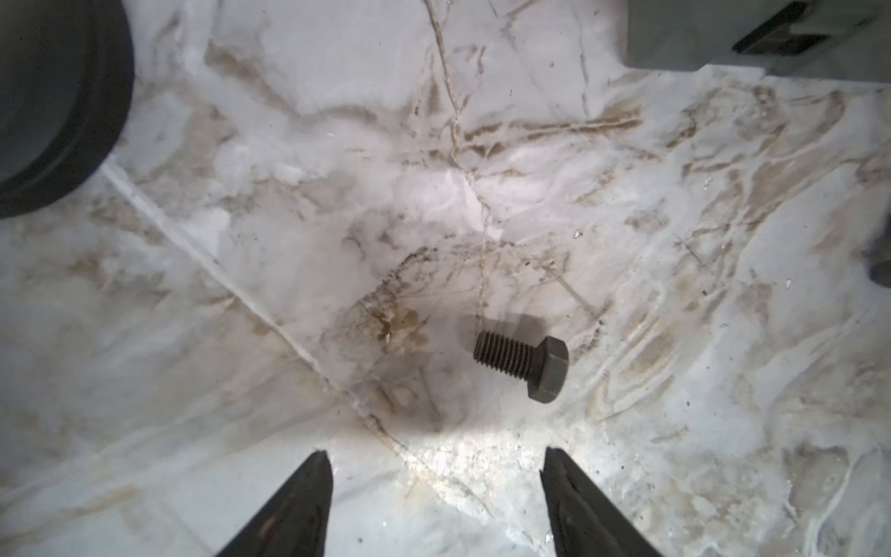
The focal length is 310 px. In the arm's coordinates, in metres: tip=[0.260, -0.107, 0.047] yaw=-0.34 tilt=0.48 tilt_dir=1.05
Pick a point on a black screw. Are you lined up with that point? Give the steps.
Black screw: at (539, 364)
Spot straight below the gripper: (431, 415)
Gap right in the image ≈ 0.041 m
Gap up in the image ≈ 0.023 m
Image right, in the arm's axes = (cos(yaw), sin(yaw)) = (cos(-0.34), sin(-0.34)) = (0.943, -0.333)
Image up, in the arm's axes = (-sin(yaw), cos(yaw)) = (0.333, 0.943)
Move = gap right * image right + gap up * image up = 0.041 * (0.943, -0.333) + 0.023 * (0.333, 0.943) = (0.046, 0.008) m
Target = tip + move = (0.260, -0.107) + (0.046, 0.008) = (0.306, -0.099) m
Distance to move = sqrt(0.046^2 + 0.008^2) = 0.047 m
Lined up (within 0.02 m)? 0.047 >= 0.02, so no
